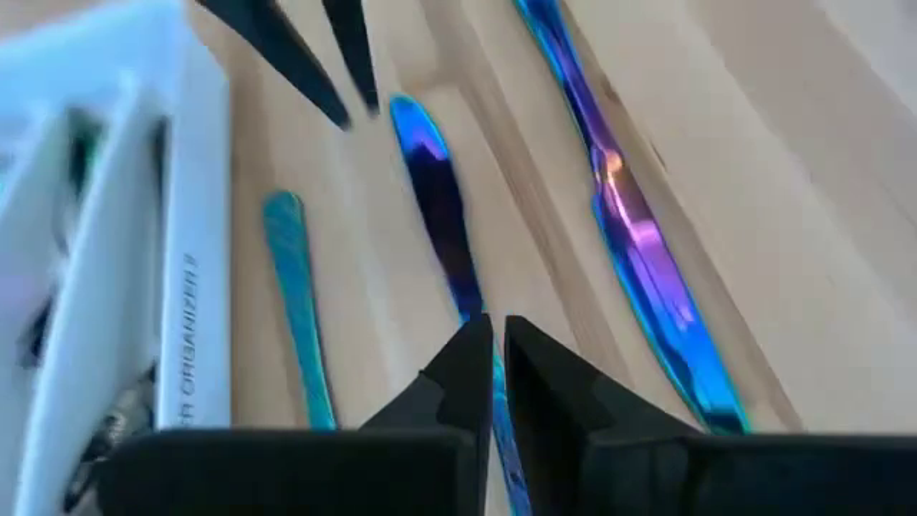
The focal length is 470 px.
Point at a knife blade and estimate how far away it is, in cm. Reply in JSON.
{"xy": [679, 337], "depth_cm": 16.7}
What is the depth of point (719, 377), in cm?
16.1
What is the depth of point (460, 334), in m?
0.093
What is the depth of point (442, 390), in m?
0.069
